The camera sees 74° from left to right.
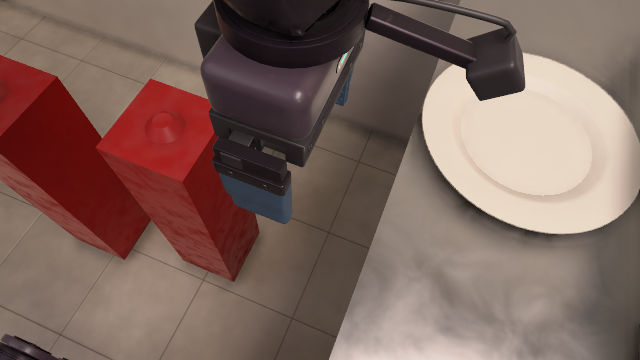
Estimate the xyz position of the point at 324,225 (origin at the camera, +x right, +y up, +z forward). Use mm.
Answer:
(15, -153, 1426)

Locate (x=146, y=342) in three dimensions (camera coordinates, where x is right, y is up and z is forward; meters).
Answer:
(-0.503, -0.471, 1.230)

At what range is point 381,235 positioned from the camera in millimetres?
454

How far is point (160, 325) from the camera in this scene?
1254 mm

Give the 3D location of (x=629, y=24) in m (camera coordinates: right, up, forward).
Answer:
(0.459, 0.231, 0.630)

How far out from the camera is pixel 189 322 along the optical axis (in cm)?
126.1

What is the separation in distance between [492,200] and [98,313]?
122.5cm

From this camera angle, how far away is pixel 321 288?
132.5cm

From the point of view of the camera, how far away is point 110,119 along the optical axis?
159.8 centimetres

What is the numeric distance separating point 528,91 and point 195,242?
83.8 centimetres

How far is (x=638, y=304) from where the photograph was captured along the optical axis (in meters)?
0.429

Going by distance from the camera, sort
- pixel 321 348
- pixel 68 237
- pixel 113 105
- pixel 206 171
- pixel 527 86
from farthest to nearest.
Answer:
pixel 113 105 > pixel 68 237 > pixel 321 348 > pixel 206 171 > pixel 527 86

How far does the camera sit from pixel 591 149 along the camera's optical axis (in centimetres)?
51.2

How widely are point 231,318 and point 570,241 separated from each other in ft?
3.391

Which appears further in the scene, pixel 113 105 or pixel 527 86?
pixel 113 105

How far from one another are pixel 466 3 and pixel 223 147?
0.560 metres

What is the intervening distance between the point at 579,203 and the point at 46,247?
4.824 feet

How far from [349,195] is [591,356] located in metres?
1.097

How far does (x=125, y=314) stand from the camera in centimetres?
126.5

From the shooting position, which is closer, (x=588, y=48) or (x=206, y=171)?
(x=588, y=48)

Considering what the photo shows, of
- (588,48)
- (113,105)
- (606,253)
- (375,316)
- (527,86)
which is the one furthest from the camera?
(113,105)

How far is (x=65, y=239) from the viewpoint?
4.488ft

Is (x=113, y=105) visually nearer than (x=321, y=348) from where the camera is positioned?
No
